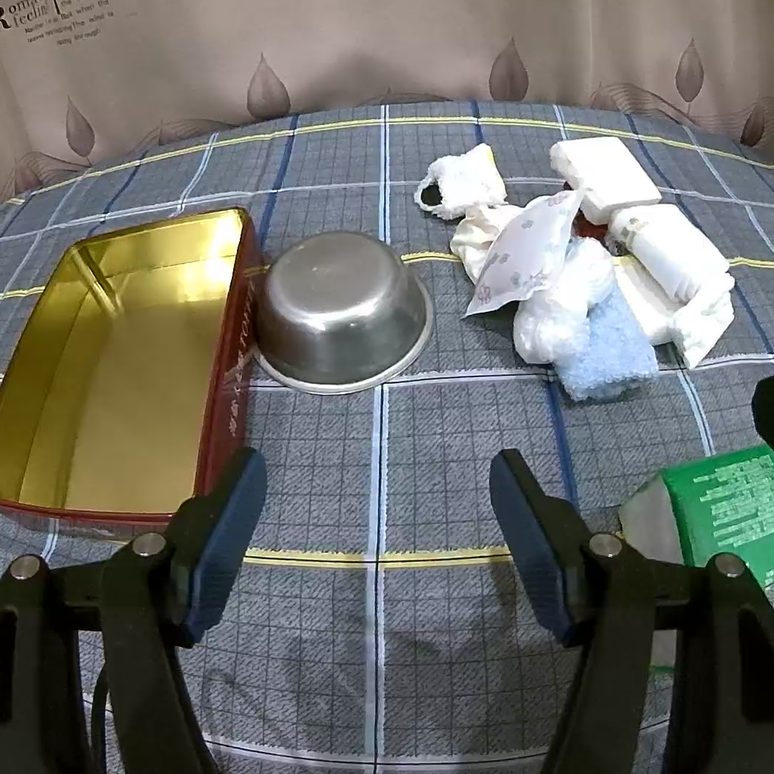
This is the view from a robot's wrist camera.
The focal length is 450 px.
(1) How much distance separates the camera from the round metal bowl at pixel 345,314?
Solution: About 0.263 metres.
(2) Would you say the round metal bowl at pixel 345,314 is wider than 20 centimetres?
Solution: No.
